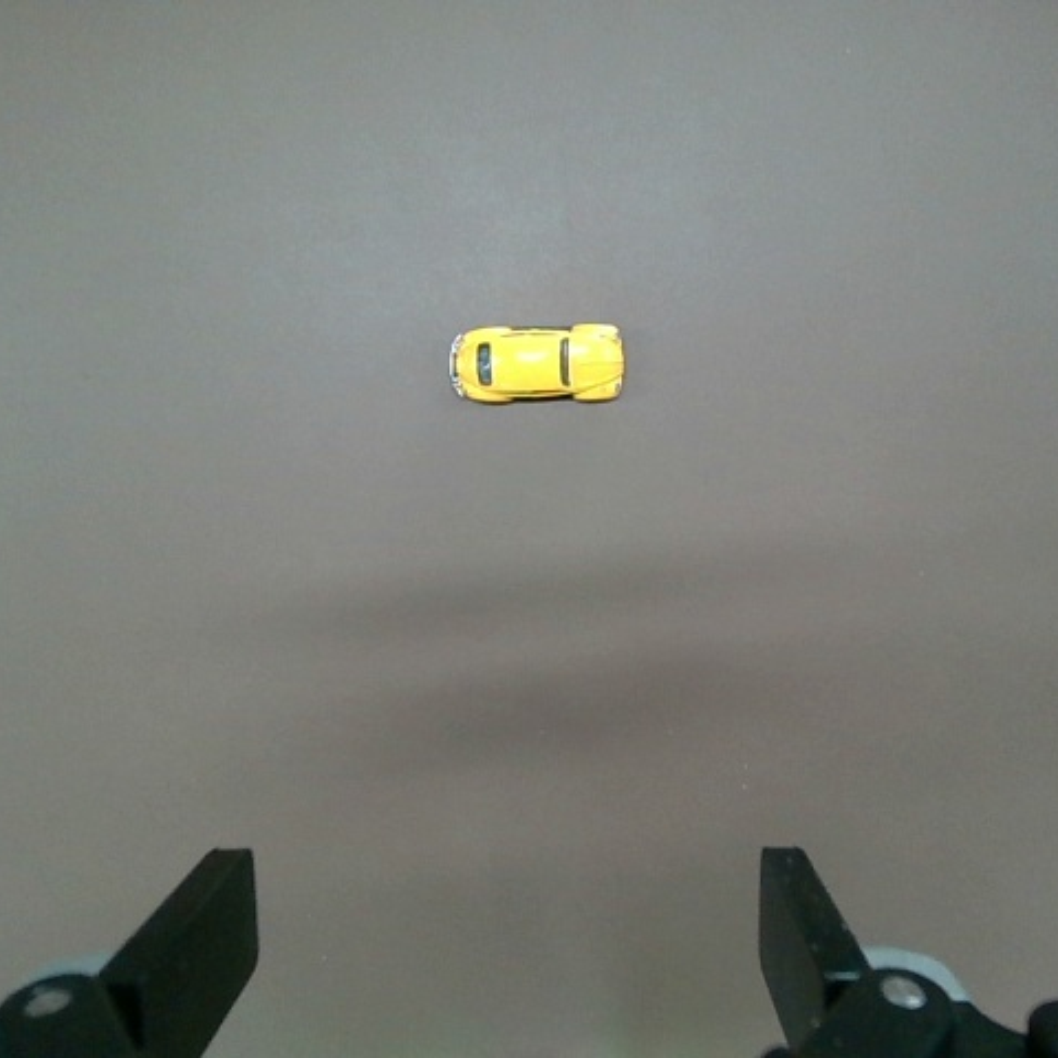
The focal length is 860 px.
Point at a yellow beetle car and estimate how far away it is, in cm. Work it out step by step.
Position in the image: (501, 364)
Edges: (450, 365), (622, 361)
Size in pixels = sqrt((622 - 450)^2 + (365 - 361)^2) = 172 px
Real size: about 10.8 cm
Depth = focal length * real size / size in pixels = 860 * 10.8 / 172 = 54.0 cm
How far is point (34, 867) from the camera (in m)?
0.61
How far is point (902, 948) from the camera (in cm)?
64.5
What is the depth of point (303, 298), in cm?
54.4
